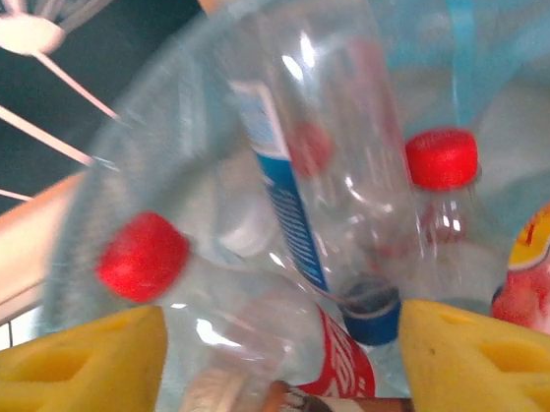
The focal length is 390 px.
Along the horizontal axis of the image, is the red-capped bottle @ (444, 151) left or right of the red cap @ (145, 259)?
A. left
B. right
B
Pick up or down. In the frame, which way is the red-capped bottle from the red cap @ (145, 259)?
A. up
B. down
A
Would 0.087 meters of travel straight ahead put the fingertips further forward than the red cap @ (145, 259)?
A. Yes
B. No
A
